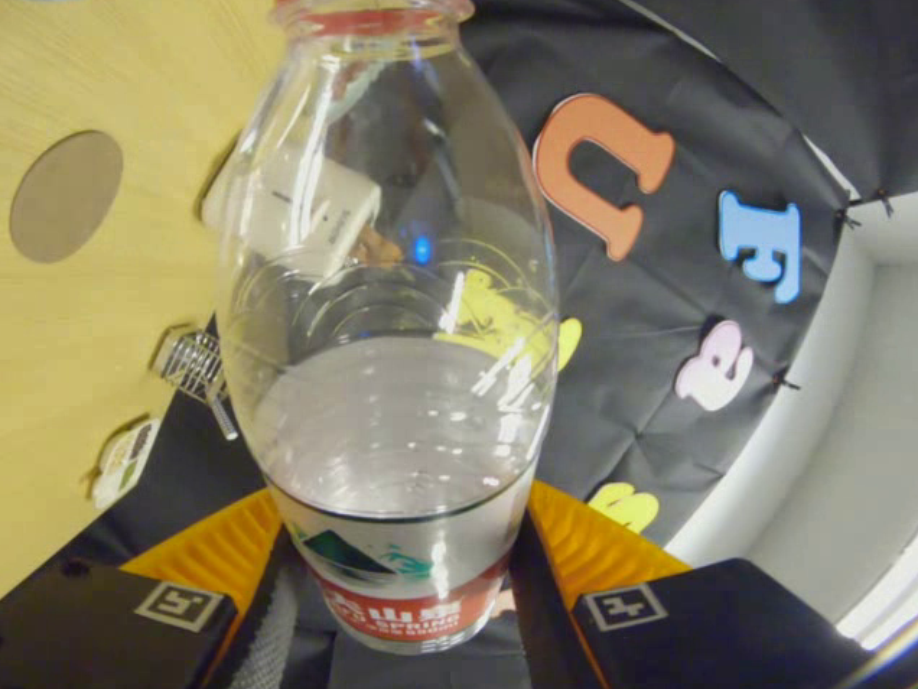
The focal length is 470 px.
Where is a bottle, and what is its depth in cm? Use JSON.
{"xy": [388, 312], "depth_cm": 7.5}
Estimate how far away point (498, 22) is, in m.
0.850
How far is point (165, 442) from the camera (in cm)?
82.5
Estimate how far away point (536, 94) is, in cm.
87.3
